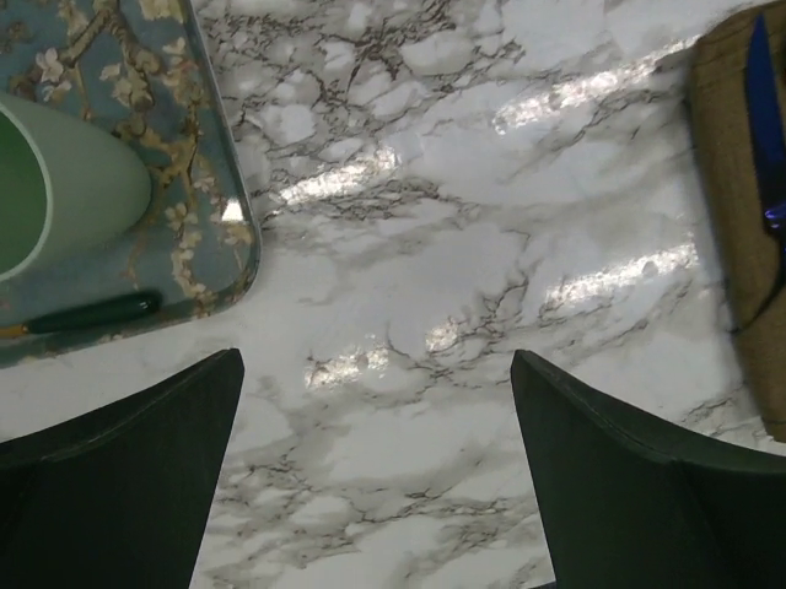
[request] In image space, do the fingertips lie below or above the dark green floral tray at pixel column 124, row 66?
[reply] below
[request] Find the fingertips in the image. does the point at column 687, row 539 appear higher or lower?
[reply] lower
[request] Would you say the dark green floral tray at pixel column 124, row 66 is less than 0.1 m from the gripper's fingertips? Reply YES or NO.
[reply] NO
